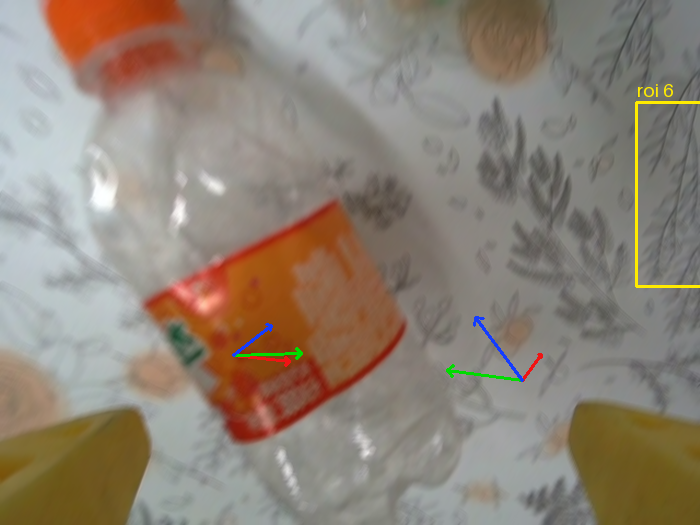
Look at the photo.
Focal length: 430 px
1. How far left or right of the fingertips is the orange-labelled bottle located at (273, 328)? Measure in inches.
0.7 in left.
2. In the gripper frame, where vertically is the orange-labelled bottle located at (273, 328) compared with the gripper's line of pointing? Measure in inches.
0.7 in up.
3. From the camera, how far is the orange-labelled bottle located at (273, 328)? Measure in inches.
~3.8 in.
